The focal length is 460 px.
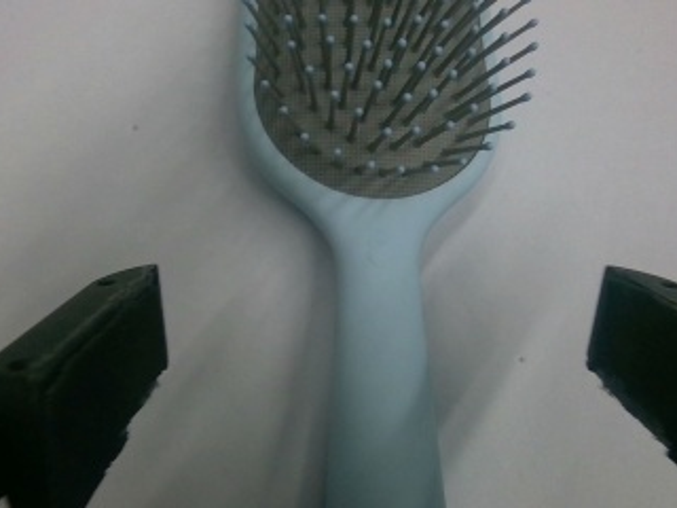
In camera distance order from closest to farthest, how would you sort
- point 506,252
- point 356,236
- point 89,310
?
1. point 89,310
2. point 356,236
3. point 506,252

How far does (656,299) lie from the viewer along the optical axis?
7.4 cm

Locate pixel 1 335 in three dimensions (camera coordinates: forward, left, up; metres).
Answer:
(0.113, 0.084, -0.020)

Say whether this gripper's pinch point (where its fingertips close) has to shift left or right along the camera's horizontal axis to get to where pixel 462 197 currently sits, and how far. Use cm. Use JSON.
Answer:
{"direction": "right", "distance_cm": 2.4}

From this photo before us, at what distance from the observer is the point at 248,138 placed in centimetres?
11.8

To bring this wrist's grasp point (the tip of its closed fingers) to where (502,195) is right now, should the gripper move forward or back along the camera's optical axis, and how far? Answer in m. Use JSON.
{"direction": "forward", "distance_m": 0.023}

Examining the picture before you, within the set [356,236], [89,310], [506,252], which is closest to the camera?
[89,310]

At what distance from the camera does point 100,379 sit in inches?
2.57

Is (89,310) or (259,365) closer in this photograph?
(89,310)

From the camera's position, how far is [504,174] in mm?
138

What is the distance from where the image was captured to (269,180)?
0.390 feet

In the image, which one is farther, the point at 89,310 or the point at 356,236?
the point at 356,236

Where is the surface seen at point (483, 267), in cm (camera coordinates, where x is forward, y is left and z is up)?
(13.1, -4.1, -0.4)

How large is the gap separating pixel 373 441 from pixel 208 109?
10.0 centimetres

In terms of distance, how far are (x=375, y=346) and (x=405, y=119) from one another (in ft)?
0.173

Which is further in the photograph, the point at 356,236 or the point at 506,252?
the point at 506,252

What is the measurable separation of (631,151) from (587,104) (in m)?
0.020

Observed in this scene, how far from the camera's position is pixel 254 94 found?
0.109 m

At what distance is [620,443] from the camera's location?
0.407ft

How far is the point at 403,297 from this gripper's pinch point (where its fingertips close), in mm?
8

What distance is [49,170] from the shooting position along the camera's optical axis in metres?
0.123

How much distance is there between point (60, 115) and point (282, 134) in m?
0.066

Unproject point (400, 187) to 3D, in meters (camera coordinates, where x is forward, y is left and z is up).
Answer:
(0.114, -0.015, 0.017)

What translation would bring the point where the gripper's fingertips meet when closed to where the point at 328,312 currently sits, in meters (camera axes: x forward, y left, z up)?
(0.010, 0.012, -0.008)

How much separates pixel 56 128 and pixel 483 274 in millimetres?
126

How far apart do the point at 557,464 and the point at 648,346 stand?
6.1cm

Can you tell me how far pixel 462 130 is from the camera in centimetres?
10.8
